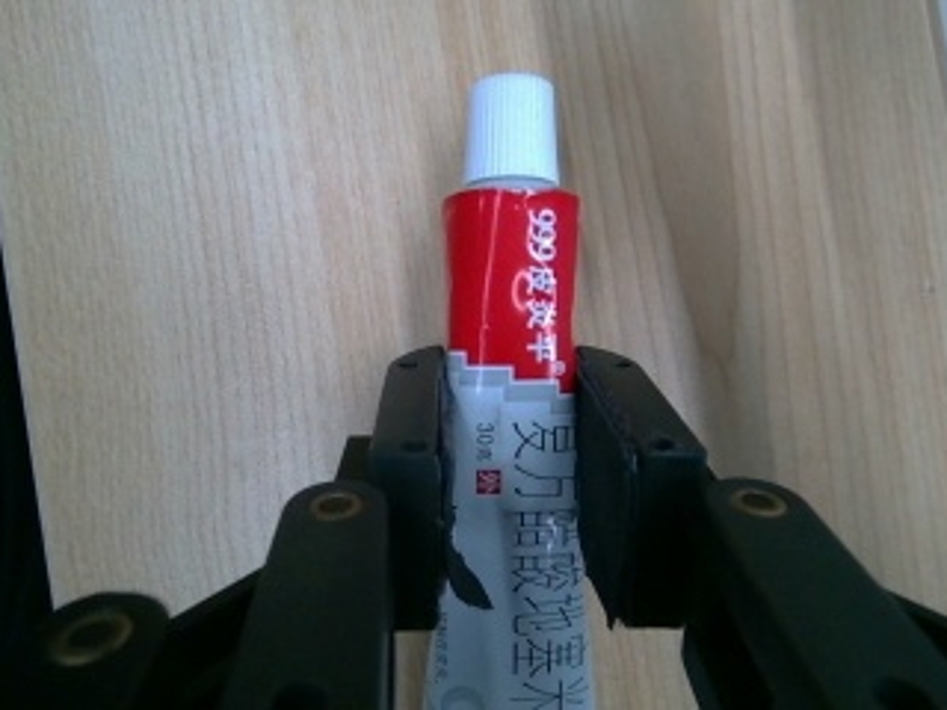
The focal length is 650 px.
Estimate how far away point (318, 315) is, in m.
0.112
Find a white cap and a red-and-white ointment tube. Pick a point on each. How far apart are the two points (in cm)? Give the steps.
White cap: at (513, 155), depth ≈ 8.3 cm
Red-and-white ointment tube: at (507, 655), depth ≈ 8.1 cm
Offset across the image ≈ 6.3 cm
Depth offset = 8.3 - 8.1 = 0.2 cm
Straight-line distance = √(offset across the image² + depth offset²) = √(6.3² + 0.2²) = 6.3 cm
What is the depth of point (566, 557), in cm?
8.3
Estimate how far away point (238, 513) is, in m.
0.111
